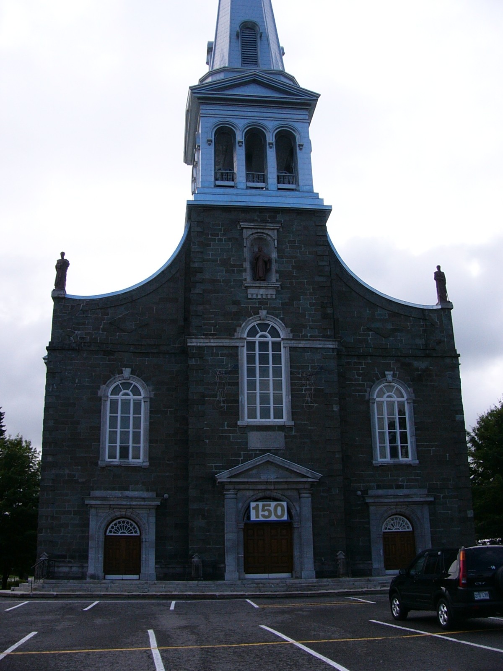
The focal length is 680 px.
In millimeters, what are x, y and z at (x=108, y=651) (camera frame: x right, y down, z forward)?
(-2226, 4919, 10672)

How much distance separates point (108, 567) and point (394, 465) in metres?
11.1

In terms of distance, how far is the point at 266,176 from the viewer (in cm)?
2927

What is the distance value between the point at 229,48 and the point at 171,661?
2857 cm

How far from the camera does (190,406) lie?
25.1 metres

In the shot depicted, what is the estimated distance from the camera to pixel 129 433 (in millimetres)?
25328

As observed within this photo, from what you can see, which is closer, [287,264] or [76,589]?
[76,589]

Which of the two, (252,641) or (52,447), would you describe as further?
(52,447)

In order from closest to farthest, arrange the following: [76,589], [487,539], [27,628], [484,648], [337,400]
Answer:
[484,648] → [27,628] → [76,589] → [337,400] → [487,539]

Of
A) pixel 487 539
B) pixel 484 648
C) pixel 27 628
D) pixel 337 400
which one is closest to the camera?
pixel 484 648

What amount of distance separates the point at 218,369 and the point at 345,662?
16.5 meters

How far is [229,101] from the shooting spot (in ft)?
97.7

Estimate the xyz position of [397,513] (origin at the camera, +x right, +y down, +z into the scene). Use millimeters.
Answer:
(5457, 6666, 25641)

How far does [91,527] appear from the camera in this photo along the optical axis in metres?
24.0

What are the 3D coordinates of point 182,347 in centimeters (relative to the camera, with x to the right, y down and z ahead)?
(-265, 44, 2634)

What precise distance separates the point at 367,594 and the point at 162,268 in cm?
1440

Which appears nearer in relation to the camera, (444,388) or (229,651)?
(229,651)

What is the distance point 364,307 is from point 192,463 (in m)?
9.54

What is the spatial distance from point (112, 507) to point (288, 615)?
35.4 feet

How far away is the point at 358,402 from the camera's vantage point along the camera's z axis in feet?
87.5

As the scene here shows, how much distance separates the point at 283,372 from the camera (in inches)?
1022

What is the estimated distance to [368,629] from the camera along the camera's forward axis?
12562 millimetres

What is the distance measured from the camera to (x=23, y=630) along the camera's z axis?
13023 mm
